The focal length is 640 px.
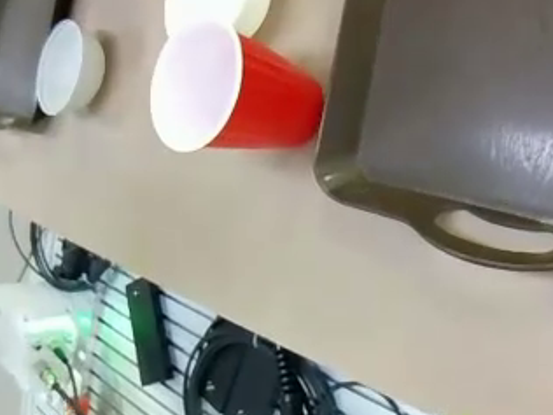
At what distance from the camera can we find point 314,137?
499mm

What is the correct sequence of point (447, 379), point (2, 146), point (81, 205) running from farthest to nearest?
1. point (2, 146)
2. point (81, 205)
3. point (447, 379)

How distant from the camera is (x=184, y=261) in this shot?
595mm

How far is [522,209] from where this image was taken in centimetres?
37.3

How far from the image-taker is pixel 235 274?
547 millimetres

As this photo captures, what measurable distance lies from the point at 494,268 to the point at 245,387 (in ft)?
1.343

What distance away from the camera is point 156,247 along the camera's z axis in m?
0.629

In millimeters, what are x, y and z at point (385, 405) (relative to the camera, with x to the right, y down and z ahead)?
(109, 194, 600)

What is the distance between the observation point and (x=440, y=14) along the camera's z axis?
42.1cm

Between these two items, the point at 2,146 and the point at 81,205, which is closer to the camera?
the point at 81,205

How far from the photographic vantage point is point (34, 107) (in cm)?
84.8

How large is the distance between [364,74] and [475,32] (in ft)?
0.297

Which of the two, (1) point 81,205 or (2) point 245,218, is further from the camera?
(1) point 81,205

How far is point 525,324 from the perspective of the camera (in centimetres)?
36.6

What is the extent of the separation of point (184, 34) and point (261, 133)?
0.308 feet

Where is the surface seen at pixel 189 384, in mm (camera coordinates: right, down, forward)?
(-109, 223, 775)

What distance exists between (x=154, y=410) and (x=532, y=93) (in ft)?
2.244

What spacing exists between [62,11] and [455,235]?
655 mm

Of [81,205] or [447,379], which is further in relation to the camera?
[81,205]

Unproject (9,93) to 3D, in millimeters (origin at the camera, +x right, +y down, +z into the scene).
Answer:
(-408, -180, 910)

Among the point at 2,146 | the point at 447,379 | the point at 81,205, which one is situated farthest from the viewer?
the point at 2,146

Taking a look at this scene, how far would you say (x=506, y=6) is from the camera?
386 millimetres

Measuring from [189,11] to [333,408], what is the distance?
41.9cm
